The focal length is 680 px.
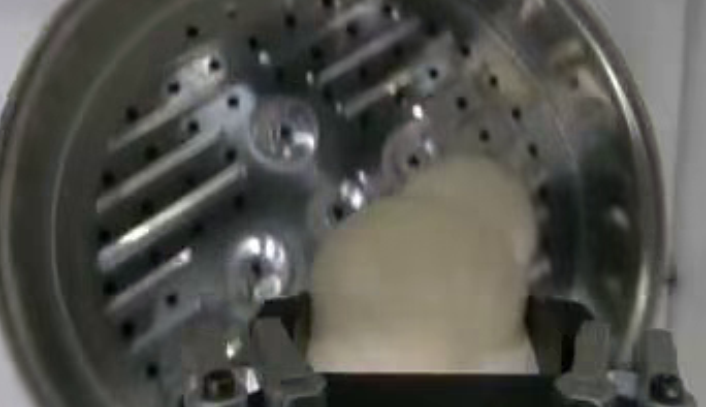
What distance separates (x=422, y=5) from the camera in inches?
15.16

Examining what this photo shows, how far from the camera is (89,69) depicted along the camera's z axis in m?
0.335

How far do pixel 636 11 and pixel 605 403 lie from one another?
0.518 meters

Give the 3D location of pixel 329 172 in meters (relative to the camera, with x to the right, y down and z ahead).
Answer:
(-0.012, -0.017, 0.368)

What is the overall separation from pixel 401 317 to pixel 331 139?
16.8 centimetres

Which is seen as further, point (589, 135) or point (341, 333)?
point (589, 135)

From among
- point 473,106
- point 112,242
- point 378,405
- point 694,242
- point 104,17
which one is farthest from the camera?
point 694,242

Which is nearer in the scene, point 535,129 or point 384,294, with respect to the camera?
point 384,294

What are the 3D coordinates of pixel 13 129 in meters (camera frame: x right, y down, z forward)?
(-0.140, -0.031, 0.284)

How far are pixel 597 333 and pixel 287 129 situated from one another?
0.223 m

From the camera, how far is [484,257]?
22.8 centimetres

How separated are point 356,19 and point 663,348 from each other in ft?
0.863

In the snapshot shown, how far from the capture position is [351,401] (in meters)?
0.158

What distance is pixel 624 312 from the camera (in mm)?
311

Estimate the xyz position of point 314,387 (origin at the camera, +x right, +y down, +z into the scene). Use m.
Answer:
(-0.008, 0.040, 0.154)

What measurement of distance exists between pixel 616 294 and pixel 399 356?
0.150 meters

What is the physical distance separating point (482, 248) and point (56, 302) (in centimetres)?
21.0

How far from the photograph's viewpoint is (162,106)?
35.9cm

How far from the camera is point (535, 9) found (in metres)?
0.337

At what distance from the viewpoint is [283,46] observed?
37.3 centimetres

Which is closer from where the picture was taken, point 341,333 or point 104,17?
point 341,333

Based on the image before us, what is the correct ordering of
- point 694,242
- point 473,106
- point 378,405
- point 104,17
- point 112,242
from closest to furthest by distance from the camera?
point 378,405 → point 104,17 → point 112,242 → point 473,106 → point 694,242

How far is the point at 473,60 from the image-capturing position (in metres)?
0.384
